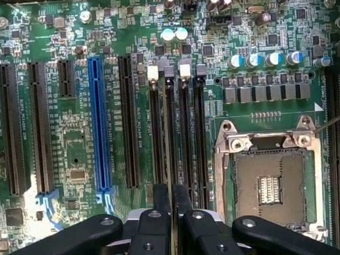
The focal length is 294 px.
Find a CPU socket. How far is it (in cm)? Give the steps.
Position in the image: (271, 183)
Endpoints: (215, 183), (322, 177)
Span in the image = √((322 − 215)² + (183 − 177)²) = 107 px
True span ≈ 7.8 cm
Distance = focal length × true span ÷ span in the image = 294 × 7.8 ÷ 107 = 21.4 cm
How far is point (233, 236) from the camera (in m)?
0.102
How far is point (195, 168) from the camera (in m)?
0.206
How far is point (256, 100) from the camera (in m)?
0.201
